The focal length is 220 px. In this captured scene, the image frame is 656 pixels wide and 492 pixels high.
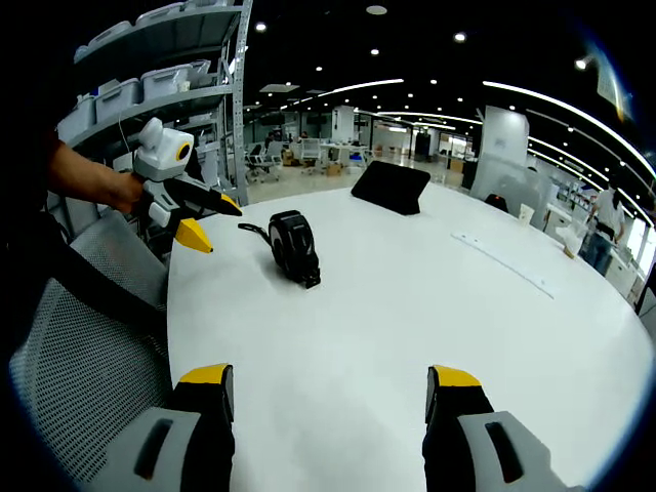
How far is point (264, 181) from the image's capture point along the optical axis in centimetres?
366.2

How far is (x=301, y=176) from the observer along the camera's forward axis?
12.877 feet

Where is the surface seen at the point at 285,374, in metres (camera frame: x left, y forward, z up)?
(0.042, 0.179, -0.105)

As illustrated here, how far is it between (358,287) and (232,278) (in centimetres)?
18.4

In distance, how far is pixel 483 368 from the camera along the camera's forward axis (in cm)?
17.3

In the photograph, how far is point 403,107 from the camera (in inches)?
172.30

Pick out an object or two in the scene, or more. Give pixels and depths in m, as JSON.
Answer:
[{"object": "tape measure", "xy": [295, 246], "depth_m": 0.282}]

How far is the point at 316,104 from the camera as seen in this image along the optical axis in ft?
14.98

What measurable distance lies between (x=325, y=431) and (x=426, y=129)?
6096mm

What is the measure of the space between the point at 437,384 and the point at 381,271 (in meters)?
0.26

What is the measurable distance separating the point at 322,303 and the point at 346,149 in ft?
16.07

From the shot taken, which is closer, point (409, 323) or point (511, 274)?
point (409, 323)

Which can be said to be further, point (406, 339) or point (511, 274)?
point (511, 274)

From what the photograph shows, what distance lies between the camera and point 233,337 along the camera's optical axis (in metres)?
0.21

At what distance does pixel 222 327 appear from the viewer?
0.22 metres

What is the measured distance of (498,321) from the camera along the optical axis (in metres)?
0.23

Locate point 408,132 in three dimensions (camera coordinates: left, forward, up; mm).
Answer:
(-1969, 4553, 3266)

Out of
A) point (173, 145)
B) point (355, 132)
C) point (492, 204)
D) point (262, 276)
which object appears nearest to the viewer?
point (173, 145)
